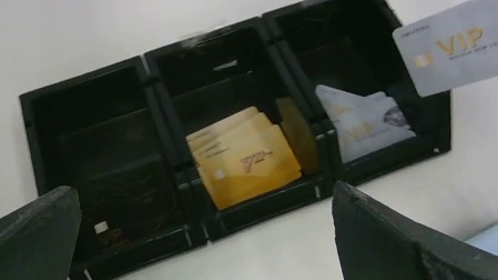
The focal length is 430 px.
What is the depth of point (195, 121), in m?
0.459
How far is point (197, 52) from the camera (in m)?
0.421
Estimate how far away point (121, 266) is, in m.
0.368
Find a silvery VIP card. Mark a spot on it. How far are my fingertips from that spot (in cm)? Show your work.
Where the fingertips would meet: pixel (203, 195), depth ≈ 14.9 cm
Silvery VIP card: pixel (465, 45), depth ≈ 28.3 cm
Forward = object depth - fingertip depth = 28.3 - 14.9 = 13.4 cm
Right of the fingertips ≈ 17.3 cm
Down from the fingertips ≈ -8.1 cm
Straight-line distance = √(forward² + right² + down²) = √(13.4² + 17.3² + (-8.1)²) = 23.3 cm
